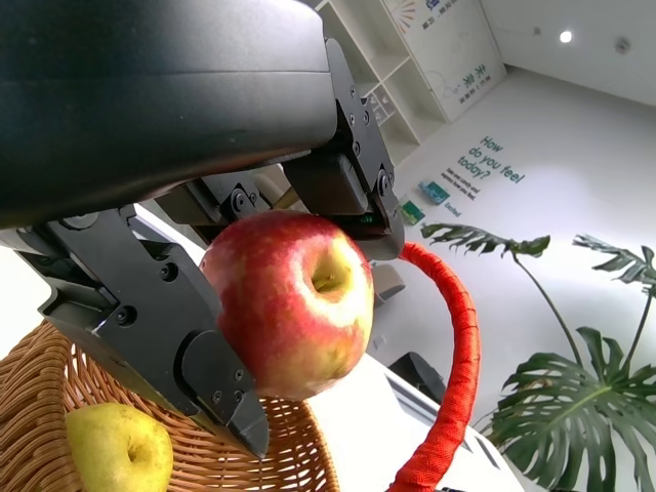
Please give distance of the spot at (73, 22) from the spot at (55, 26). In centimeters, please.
Estimated: 0.2 cm.
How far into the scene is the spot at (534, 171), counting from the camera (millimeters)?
Around 2956 mm.
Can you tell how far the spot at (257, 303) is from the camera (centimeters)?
I'd say 12.0 cm.
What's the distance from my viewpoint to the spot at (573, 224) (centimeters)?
Roughly 259.0 cm.
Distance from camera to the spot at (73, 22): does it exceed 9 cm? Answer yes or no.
no
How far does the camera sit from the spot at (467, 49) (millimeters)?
It's about 3495 mm away.
